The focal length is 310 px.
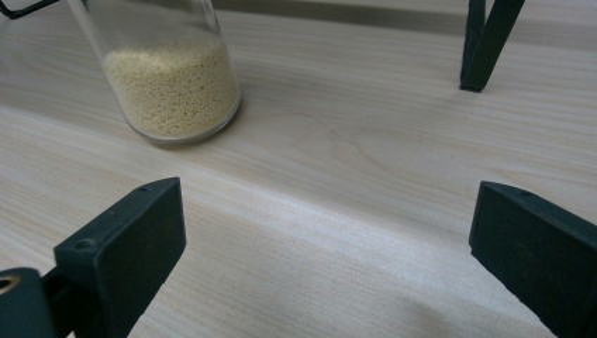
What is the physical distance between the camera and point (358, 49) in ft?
0.87

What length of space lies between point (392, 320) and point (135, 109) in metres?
0.17

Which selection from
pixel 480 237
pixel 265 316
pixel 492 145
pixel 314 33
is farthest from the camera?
pixel 314 33

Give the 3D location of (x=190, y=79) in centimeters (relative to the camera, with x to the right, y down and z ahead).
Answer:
(-5.9, -5.0, 16.9)

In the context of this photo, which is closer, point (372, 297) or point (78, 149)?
point (372, 297)

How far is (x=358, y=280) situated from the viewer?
13.0 cm

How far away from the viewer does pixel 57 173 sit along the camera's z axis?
0.607 ft

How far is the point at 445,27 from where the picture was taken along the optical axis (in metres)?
0.29

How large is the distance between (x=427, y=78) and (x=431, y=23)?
10.2 centimetres

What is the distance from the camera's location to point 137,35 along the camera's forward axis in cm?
15.0

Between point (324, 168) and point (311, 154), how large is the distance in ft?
0.04

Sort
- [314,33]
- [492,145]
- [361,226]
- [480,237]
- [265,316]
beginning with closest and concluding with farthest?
[480,237] → [265,316] → [361,226] → [492,145] → [314,33]

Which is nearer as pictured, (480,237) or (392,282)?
(480,237)

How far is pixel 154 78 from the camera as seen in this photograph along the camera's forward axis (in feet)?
0.53

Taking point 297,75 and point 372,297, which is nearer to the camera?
point 372,297

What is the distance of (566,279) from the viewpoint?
65 mm

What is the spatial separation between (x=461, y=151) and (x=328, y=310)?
0.12 m

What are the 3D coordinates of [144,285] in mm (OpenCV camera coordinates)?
(-35, 26, 69)

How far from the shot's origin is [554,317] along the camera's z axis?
0.224 feet

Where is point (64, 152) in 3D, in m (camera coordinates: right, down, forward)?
(-0.153, -0.011, 0.198)

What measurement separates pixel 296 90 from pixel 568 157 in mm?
170

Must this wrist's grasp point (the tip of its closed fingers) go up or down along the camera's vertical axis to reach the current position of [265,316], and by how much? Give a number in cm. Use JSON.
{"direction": "down", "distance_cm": 5.3}

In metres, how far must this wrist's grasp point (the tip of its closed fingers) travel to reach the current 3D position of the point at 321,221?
0.04

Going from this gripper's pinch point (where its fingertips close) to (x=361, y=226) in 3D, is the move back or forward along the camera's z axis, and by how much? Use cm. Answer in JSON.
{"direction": "forward", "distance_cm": 3.5}

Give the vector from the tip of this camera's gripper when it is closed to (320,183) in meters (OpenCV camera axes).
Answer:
(0.003, 0.001, 0.055)

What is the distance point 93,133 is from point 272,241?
156 millimetres

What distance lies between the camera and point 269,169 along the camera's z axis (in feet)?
0.58
